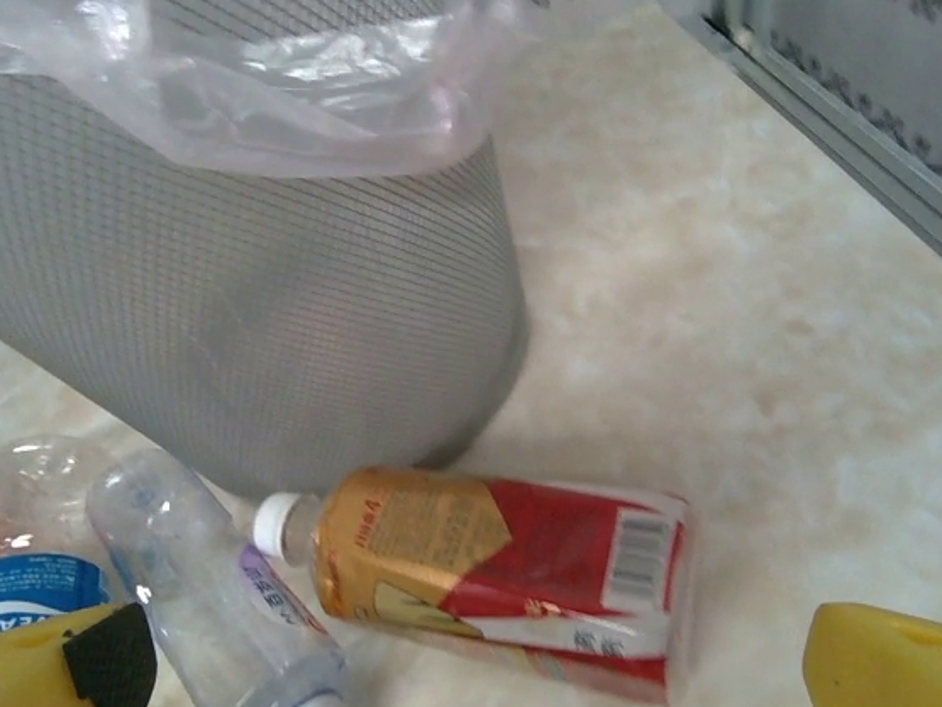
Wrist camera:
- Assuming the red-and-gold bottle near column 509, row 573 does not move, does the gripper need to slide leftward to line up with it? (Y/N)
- N
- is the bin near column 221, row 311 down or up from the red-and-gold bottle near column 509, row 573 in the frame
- up
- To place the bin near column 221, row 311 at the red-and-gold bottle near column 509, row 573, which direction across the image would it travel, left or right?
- right
